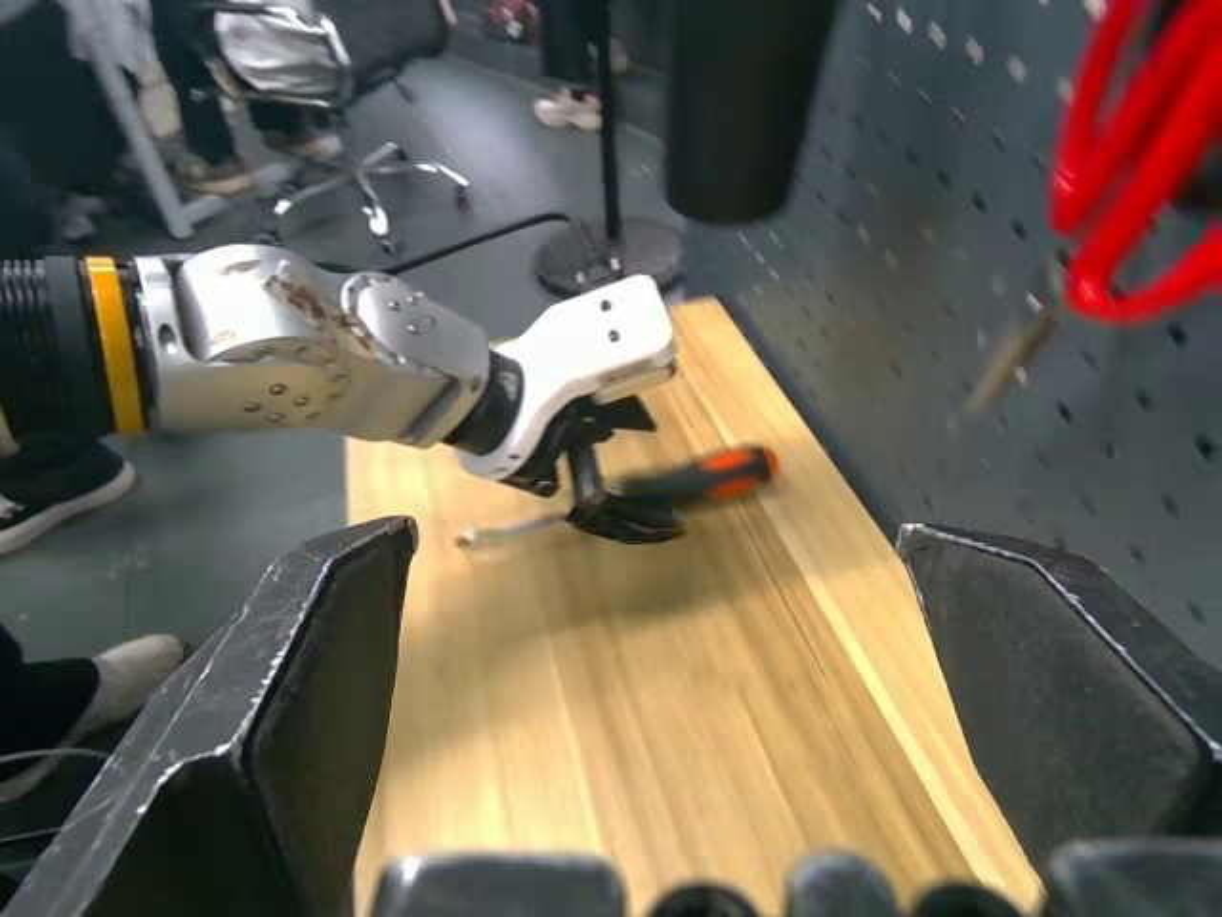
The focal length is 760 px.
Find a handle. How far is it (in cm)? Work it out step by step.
Location: (728, 476)
Edge pixels: (637, 498), (778, 462)
Apparent size = sqrt((778 - 637)**2 + (498 - 462)**2) = 146 px
Actual size ~ 8.0 cm
Depth = focal length * actual size / apparent size = 760 * 8.0 / 146 = 41.6 cm
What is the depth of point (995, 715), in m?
0.082
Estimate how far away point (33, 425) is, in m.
0.244
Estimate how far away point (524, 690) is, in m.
0.337
